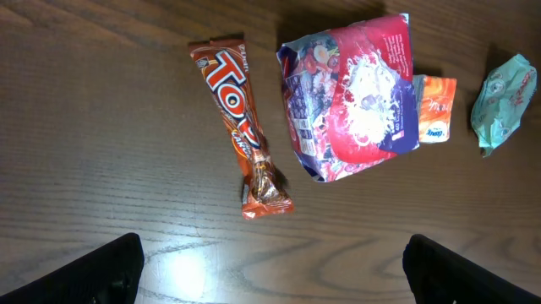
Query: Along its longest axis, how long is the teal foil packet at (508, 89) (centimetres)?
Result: 11.4
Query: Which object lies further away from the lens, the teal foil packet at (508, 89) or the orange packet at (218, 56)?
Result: teal foil packet
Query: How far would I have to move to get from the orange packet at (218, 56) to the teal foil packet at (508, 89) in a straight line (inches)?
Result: 13.8
